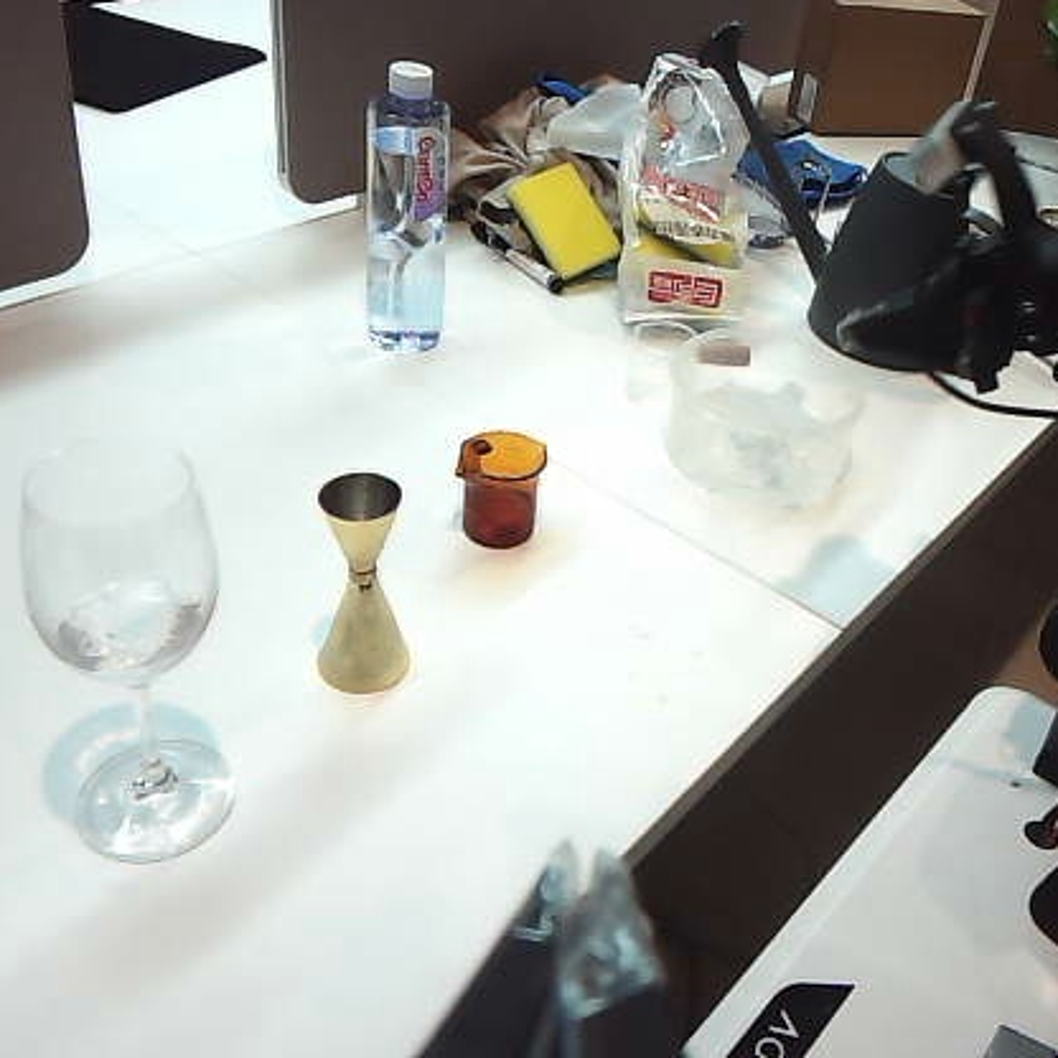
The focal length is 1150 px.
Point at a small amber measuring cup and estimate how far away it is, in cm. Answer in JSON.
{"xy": [502, 461], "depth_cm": 76.4}
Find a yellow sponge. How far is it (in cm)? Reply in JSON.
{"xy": [563, 219], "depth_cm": 112.2}
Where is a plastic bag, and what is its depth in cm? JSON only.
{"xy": [682, 204], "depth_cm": 109.8}
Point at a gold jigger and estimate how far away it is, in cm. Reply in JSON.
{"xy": [359, 657], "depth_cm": 66.4}
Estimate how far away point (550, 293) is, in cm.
111.3
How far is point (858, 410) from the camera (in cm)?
100.5
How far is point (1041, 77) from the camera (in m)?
1.713
